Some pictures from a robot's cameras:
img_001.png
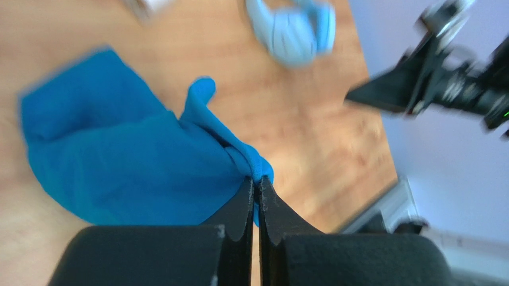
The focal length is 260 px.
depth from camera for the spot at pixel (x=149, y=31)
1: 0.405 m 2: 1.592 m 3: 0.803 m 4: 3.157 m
1
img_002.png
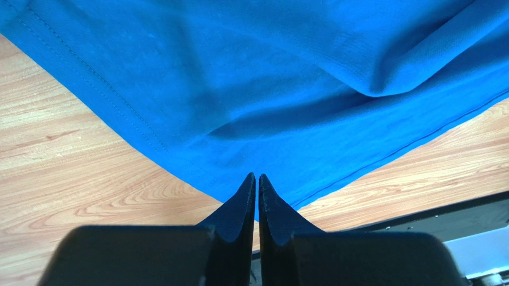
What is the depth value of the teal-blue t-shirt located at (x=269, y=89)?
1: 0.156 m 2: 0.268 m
1
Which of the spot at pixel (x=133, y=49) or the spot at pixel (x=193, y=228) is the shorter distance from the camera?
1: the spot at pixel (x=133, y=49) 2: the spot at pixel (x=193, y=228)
2
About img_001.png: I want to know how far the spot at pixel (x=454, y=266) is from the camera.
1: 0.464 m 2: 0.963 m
1
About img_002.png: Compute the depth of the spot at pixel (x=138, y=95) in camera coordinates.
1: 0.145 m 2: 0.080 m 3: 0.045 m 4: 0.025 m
1
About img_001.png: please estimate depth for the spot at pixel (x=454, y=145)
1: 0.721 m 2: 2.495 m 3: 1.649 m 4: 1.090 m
1
